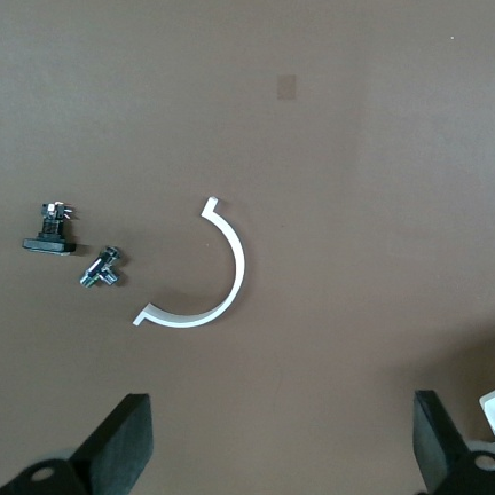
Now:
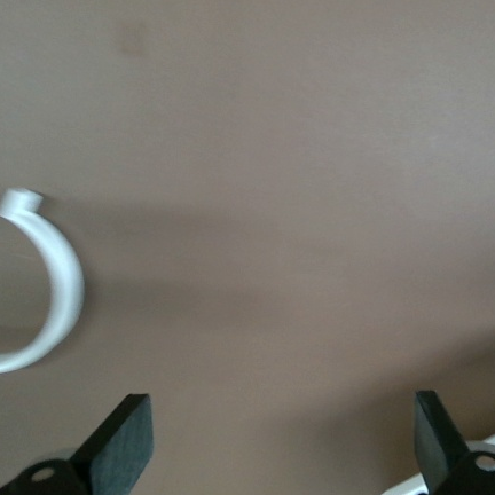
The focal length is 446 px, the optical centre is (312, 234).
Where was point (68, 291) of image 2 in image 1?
[239, 268]
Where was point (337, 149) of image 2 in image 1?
[431, 161]
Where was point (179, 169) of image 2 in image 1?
[317, 178]
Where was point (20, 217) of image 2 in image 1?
[208, 215]
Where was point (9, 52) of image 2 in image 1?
[203, 101]
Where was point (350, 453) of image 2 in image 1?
[440, 391]
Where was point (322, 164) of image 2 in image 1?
[420, 172]
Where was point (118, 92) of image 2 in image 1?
[276, 125]
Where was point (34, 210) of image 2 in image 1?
[217, 211]
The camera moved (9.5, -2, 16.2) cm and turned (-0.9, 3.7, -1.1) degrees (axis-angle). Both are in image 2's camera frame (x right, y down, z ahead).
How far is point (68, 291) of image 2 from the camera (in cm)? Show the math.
Same point in image 1: (239, 268)
Lens distortion: small
Without the rotation = (239, 268) rotated by (0.9, -3.7, 1.1) degrees = (209, 260)
Shift in x = 209 - 68 = 141 px
Pixels from centre = 209 - 312 = -103 px
Depth = (focal length × move right - pixels from centre × move ahead) / shift = (446 × 9.5 - (-103) × 16.2) / 141 = (4237 - (-1668.6)) / 141 = 5905.6 / 141 = 41.9 cm
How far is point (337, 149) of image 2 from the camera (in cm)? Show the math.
Same point in image 1: (431, 161)
Lens distortion: small
Without the rotation = (431, 161) rotated by (0.9, -3.7, 1.1) degrees = (402, 157)
Shift in x = 402 - 337 = 65 px
Pixels from centre = 402 - 312 = 90 px
Depth = (focal length × move right - pixels from centre × move ahead) / shift = (446 × 9.5 - 90 × 16.2) / 65 = (4237 - 1458) / 65 = 2779 / 65 = 42.8 cm
